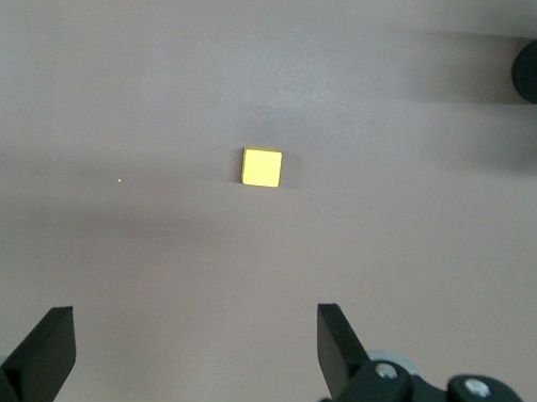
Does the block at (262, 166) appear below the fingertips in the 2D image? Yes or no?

No.

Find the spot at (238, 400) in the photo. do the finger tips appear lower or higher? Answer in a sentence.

In the photo, the finger tips appear higher than the spot at (238, 400).

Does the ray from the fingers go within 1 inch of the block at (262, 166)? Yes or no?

No

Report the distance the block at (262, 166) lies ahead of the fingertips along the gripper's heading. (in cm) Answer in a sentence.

For the fingertips to be even with the block at (262, 166), the arm must advance 41.5 centimeters.

